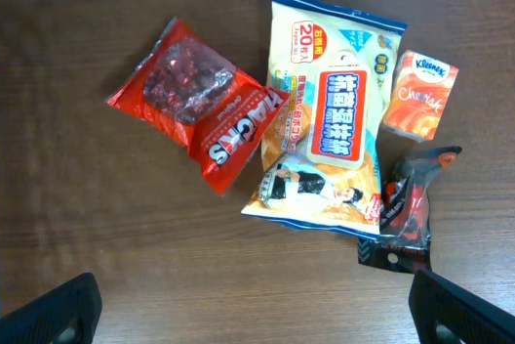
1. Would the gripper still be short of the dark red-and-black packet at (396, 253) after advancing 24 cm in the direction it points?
no
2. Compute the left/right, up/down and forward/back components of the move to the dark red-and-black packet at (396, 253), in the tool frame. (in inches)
The fingertips will meet the dark red-and-black packet at (396, 253) after a gripper-frame move of 5.6 in to the right, 5.4 in down and 7.2 in forward.
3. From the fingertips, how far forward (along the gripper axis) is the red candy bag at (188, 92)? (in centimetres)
The red candy bag at (188, 92) is 23.3 cm ahead.
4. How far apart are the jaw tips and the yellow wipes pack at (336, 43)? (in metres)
The yellow wipes pack at (336, 43) is 0.266 m away.
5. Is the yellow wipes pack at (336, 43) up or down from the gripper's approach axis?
In the end effector's frame, the vertical direction toward the yellow wipes pack at (336, 43) is up.
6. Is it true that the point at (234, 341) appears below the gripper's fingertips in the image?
Yes.
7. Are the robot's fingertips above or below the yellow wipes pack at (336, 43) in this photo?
In the photo, the robot's fingertips are below the yellow wipes pack at (336, 43).
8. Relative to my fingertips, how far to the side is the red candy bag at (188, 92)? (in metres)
About 0.064 m to the left, I think.
